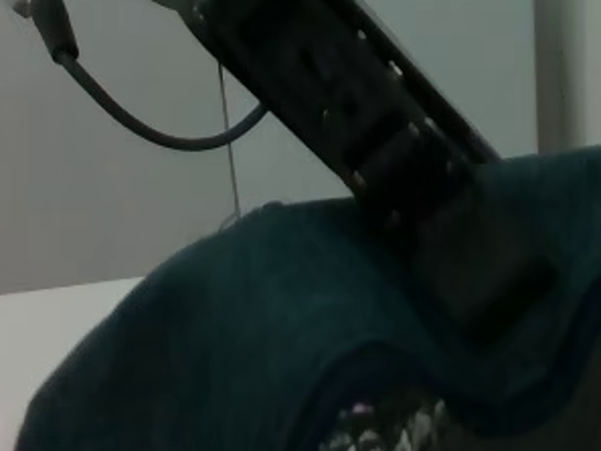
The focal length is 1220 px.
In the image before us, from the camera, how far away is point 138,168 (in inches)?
65.86

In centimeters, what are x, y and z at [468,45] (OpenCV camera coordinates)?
(19.8, -21.3, 143.1)

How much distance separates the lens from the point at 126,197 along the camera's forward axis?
1690 millimetres

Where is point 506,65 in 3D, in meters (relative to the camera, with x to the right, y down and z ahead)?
(0.245, -0.190, 1.439)

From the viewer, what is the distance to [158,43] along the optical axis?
159.2cm

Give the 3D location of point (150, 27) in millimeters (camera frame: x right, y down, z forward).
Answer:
(-190, -254, 1581)

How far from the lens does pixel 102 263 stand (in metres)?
1.73

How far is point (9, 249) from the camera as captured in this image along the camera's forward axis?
1717mm

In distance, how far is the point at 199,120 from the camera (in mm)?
1643

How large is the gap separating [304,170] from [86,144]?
0.29 meters

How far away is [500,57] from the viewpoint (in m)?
1.44

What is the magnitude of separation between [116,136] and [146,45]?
13.5 centimetres

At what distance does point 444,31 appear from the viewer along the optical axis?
1426mm

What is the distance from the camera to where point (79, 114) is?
5.366 ft
